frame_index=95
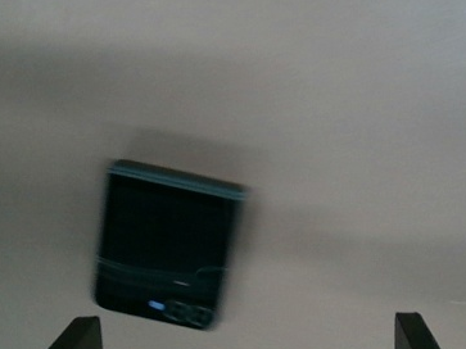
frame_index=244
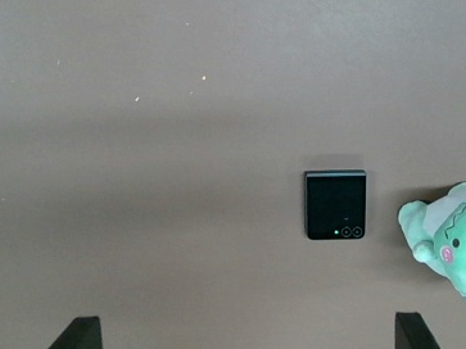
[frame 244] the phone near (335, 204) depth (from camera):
58.6 cm.
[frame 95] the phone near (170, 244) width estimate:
6.9 cm.
